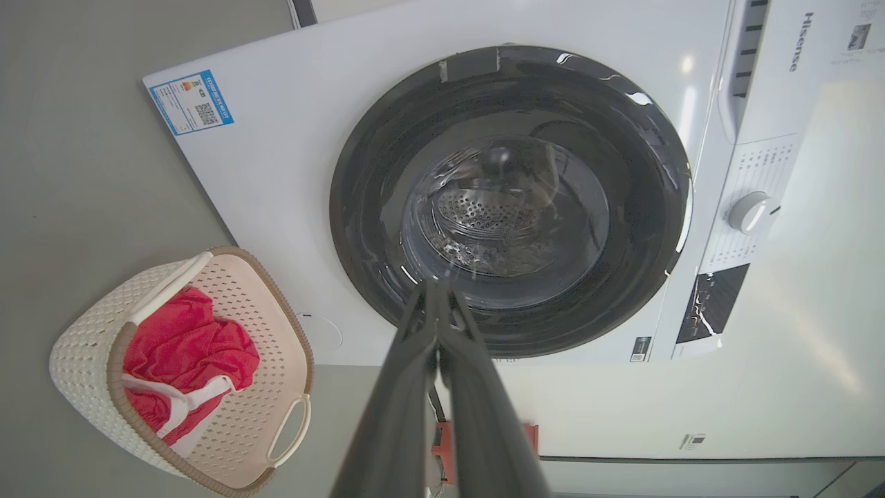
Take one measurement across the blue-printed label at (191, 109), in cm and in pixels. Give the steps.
Real size: about 7.1 cm
Edge pixels: (182, 78), (198, 130)
Apparent size = sqrt((198 - 182)^2 + (130 - 78)^2) = 54 px
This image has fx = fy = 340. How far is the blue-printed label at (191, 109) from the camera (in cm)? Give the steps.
Depth = focal length * real size / apparent size = 340 * 7.1 / 54 = 44.7 cm
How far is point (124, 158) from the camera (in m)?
0.453
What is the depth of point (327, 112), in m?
0.443
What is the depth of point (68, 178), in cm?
38.9
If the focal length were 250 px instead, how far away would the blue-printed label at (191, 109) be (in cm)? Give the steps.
Depth = focal length * real size / apparent size = 250 * 7.1 / 54 = 32.9 cm
